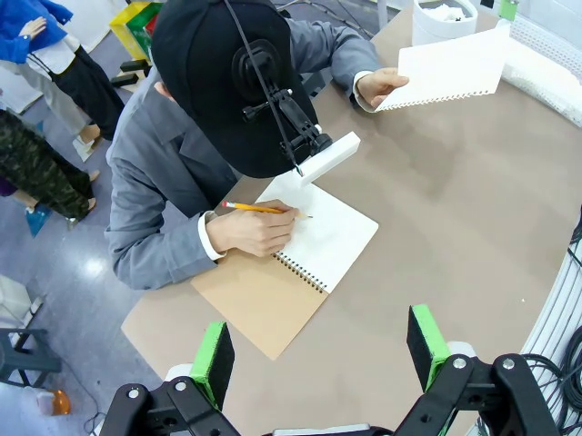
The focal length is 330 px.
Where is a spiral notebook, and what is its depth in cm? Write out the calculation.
Pixel: (269, 295)
Opposite edges: (232, 323), (334, 197)
Size in the image = sqrt((334 - 232)^2 + (323 - 197)^2) = 162 px
Physical size ≈ 27.8 cm
Distance = focal length * physical size / size in the image = 330 * 27.8 / 162 = 56.6 cm
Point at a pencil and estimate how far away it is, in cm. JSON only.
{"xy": [247, 206], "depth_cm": 51.1}
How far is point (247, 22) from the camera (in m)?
0.33
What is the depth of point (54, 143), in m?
2.23
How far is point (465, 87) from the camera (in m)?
0.36
